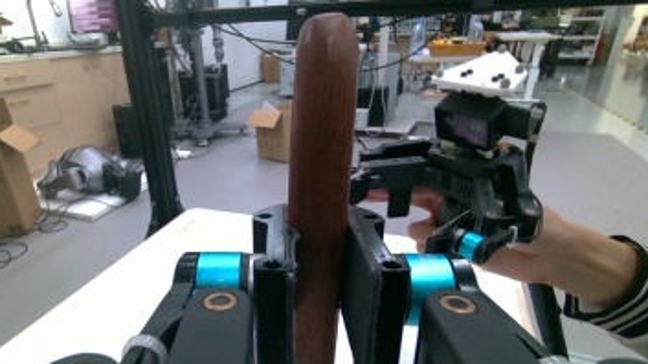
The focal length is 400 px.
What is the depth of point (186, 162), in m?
3.065
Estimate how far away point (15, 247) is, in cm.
197.6
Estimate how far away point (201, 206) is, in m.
2.338
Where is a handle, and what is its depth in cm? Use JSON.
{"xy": [327, 50], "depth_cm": 8.3}
